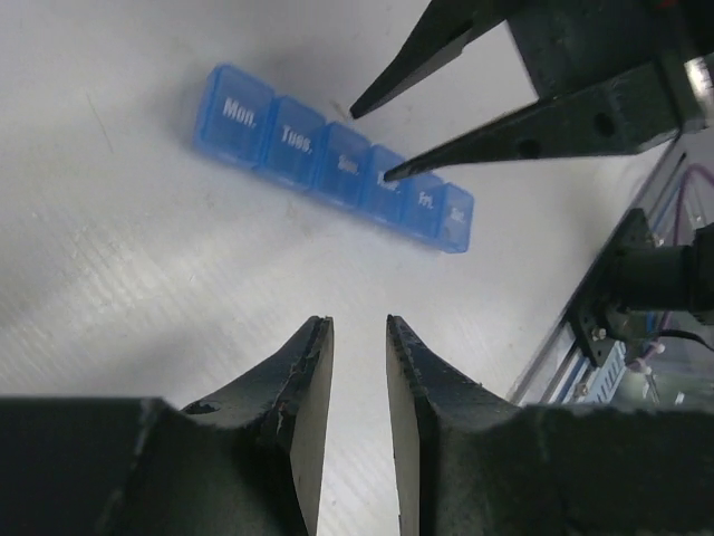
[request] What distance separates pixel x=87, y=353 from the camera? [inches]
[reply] About 6.6 inches
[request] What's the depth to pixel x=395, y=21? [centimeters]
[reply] About 27.7 centimeters
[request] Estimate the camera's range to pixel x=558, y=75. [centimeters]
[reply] About 16.7 centimeters
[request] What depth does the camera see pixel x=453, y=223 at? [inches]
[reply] About 10.4 inches
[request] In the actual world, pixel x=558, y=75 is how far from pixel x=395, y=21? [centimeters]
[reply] About 14.9 centimeters
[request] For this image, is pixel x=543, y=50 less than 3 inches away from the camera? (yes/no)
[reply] No
